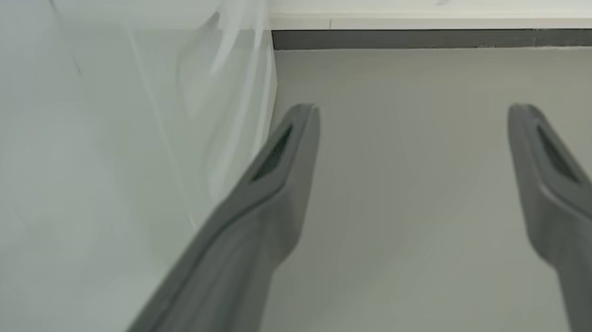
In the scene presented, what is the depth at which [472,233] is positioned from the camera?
0.599 meters

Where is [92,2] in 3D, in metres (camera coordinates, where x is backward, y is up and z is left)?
(-0.243, 0.078, 0.095)

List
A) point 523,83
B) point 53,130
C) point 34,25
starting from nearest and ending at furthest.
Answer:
point 34,25
point 53,130
point 523,83

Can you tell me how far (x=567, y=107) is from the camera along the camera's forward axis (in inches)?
28.87

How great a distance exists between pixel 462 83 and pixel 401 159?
0.707ft

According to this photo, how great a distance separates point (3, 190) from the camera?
298mm

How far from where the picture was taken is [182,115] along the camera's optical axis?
0.377 meters

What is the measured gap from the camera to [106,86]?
0.858 feet

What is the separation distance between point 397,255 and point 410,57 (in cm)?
42.3

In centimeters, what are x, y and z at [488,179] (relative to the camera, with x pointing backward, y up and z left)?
(-65.4, -2.2, -26.9)

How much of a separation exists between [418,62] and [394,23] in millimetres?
85

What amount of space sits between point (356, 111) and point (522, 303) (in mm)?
388

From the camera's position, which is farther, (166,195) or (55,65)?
(166,195)

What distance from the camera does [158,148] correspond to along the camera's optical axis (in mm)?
332

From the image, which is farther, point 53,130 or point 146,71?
point 146,71

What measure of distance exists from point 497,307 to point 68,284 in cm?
41.1

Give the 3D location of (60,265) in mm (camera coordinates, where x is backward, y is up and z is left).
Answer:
(-353, -60, 145)

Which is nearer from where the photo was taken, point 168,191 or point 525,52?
point 168,191

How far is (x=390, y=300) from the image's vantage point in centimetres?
55.8

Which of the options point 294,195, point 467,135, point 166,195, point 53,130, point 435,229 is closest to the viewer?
point 294,195

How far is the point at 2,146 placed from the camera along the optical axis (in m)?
0.272

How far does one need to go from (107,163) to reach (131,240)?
0.225ft

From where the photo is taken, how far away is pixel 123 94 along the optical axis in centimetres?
28.1
